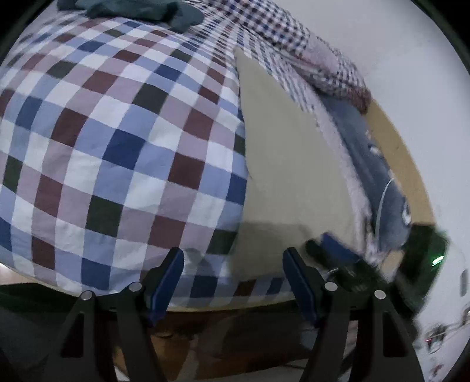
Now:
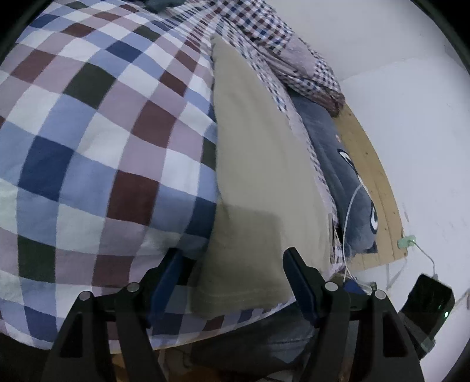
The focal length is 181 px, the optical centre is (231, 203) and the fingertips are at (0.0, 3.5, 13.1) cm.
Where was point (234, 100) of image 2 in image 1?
[258, 104]
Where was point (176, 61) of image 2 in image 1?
[208, 77]
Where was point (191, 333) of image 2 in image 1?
[223, 297]
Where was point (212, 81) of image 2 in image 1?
[238, 90]
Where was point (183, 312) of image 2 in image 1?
[219, 273]
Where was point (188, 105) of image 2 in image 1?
[221, 110]
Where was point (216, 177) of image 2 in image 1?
[245, 161]
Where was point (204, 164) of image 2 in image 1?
[236, 152]
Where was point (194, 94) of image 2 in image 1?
[225, 102]
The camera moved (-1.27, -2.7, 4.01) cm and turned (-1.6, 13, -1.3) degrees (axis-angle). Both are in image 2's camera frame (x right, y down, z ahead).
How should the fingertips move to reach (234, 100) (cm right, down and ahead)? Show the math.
Match in image 1: (258, 104)
Lens distortion: too large to triangulate
Depth ≈ 15.7 cm
Right of the camera ≈ 0.3 cm
Down from the camera ≈ -10.1 cm
Offset = (right, down, depth) - fingertips = (0.3, -10.1, 15.7) - (0.0, 3.5, 13.1) = (0.3, -13.6, 2.6) cm
Between the fingers? no
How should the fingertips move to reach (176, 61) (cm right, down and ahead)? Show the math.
Match in image 1: (208, 77)
Lens distortion: too large to triangulate
Depth ≈ 11.8 cm
Right of the camera ≈ -4.9 cm
Down from the camera ≈ -12.6 cm
Offset = (right, down, depth) - fingertips = (-4.9, -12.6, 11.8) - (0.0, 3.5, 13.1) = (-4.9, -16.1, -1.3) cm
Between the fingers? no
